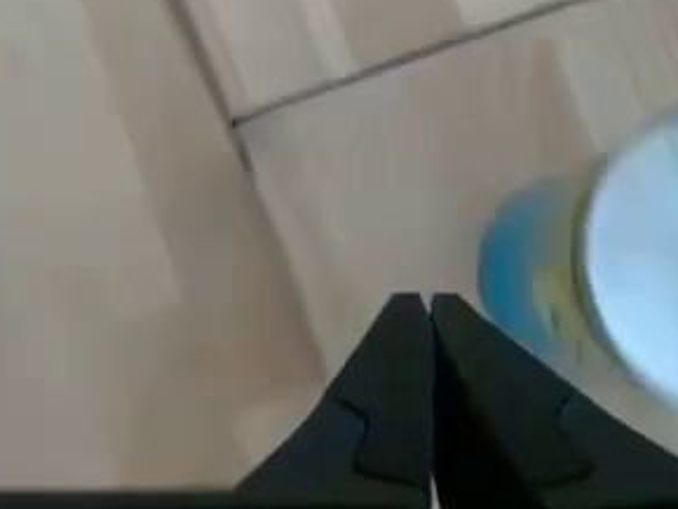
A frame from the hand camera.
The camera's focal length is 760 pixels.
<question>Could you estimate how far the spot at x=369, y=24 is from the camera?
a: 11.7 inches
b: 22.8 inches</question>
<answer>a: 11.7 inches</answer>
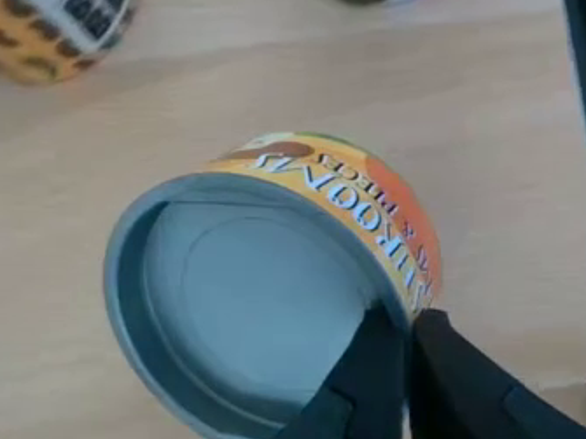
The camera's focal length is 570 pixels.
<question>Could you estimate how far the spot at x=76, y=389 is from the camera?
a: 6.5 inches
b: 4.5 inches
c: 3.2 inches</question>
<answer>a: 6.5 inches</answer>
